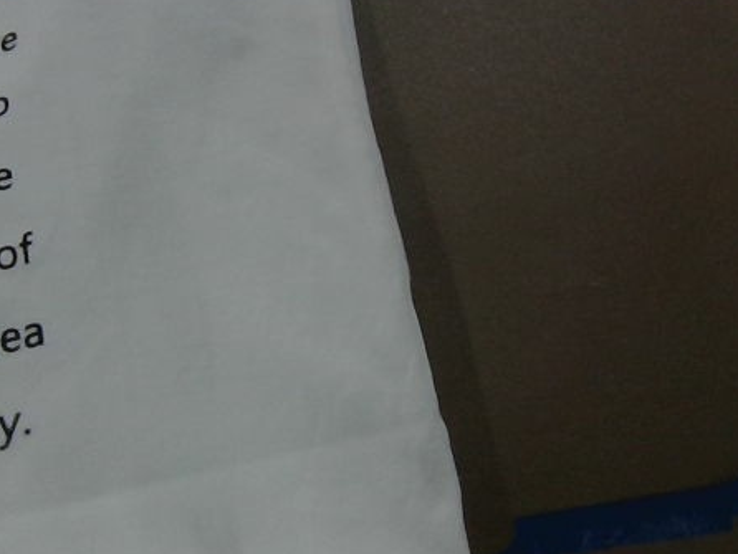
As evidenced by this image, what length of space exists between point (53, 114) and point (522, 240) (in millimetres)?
134

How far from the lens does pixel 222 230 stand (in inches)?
7.83

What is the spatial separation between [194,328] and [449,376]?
0.07 m

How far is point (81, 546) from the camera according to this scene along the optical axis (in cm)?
18.6

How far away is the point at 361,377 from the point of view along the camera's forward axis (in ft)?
0.62

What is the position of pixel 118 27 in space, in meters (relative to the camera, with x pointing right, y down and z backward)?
(-0.073, -0.073, -0.216)

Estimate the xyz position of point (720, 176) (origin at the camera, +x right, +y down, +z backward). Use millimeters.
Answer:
(86, -25, -194)

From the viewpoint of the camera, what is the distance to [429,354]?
192mm

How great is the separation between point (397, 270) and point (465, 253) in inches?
0.71

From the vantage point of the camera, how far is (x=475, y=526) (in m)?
0.18

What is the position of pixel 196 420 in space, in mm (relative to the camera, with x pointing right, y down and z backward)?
(-43, 36, -190)

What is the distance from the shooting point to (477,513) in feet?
0.60

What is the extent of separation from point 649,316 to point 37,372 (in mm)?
154

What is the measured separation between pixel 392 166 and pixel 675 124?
0.07m

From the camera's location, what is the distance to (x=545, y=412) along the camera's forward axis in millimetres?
187

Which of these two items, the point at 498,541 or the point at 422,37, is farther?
the point at 422,37

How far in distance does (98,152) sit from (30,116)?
25 millimetres

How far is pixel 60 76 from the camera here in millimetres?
214

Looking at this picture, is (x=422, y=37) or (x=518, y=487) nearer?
(x=518, y=487)

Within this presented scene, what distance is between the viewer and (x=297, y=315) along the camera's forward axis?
193mm

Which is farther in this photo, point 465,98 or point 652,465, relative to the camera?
point 465,98
